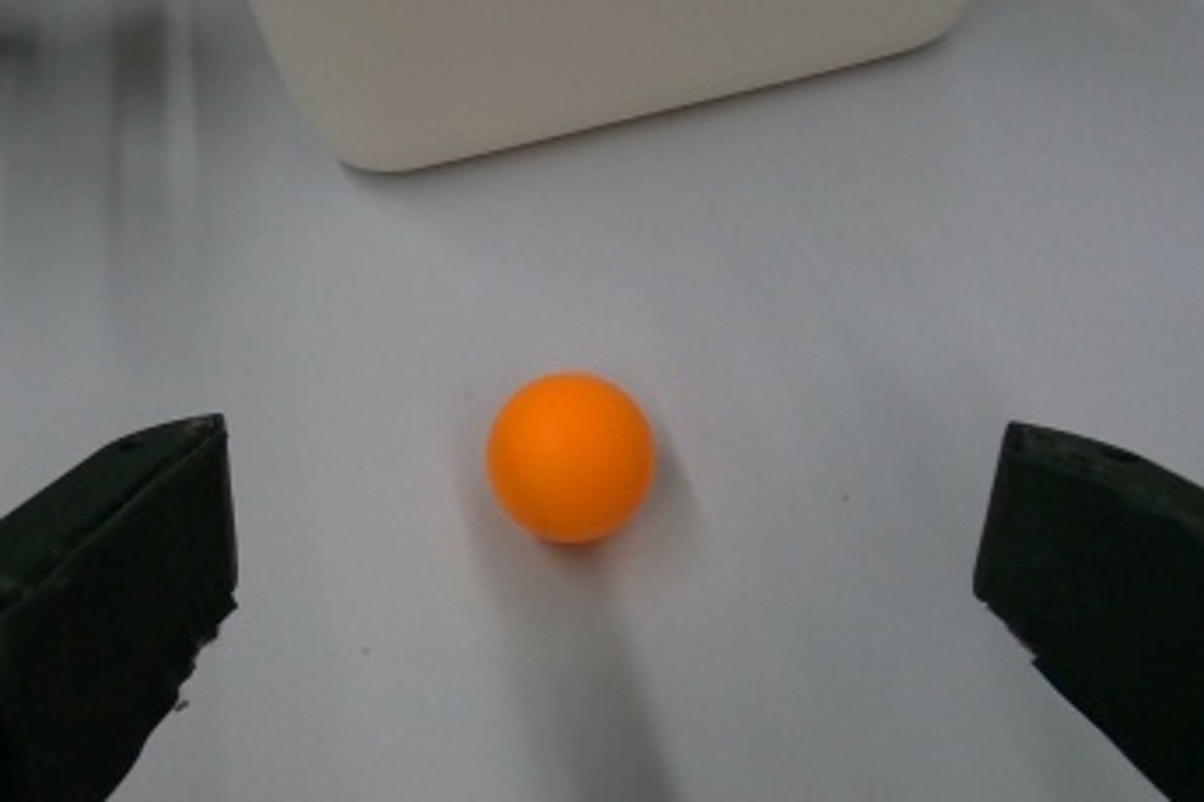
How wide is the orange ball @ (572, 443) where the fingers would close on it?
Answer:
38 millimetres
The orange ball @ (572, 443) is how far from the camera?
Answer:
167 millimetres
